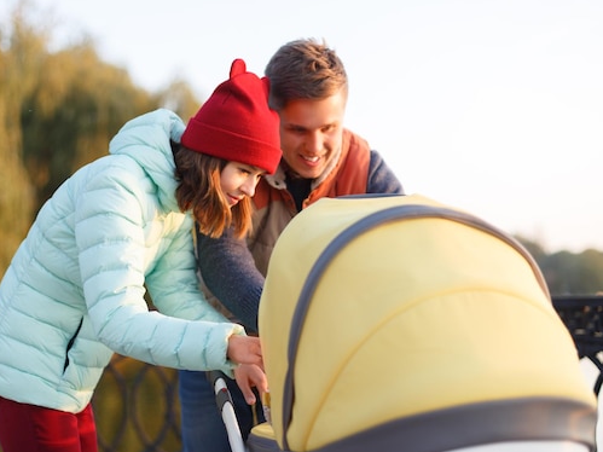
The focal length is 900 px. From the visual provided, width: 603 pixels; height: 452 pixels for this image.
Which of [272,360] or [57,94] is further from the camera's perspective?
[57,94]

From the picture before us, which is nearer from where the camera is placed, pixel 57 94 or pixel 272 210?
pixel 272 210

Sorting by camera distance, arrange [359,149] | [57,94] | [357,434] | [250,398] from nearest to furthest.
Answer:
[357,434] → [250,398] → [359,149] → [57,94]

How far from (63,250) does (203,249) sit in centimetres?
42

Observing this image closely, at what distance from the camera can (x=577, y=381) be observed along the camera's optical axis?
151 centimetres

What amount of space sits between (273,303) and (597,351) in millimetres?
2317

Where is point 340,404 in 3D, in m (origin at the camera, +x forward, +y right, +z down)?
(1.48, 0.06, 0.29)

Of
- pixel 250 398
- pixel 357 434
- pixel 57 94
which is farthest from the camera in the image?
pixel 57 94

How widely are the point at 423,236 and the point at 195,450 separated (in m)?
1.26

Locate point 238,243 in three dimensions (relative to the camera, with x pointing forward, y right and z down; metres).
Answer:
(2.41, -0.17, 0.05)

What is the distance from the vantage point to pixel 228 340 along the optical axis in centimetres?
193

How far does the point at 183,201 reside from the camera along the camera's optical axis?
2.15m

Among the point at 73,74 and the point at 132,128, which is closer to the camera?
the point at 132,128

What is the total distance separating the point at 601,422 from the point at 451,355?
269 cm

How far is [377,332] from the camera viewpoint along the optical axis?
4.86 ft

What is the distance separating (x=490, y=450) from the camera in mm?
1438

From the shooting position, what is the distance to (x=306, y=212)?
5.83ft

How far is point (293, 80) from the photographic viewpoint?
93.5 inches

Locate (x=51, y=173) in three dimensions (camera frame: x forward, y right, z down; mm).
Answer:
(11907, -3345, -703)

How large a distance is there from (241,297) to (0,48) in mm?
7675

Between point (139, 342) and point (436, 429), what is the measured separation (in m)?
0.75

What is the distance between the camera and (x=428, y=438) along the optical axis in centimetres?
142

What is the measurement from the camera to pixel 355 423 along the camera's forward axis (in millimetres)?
1446
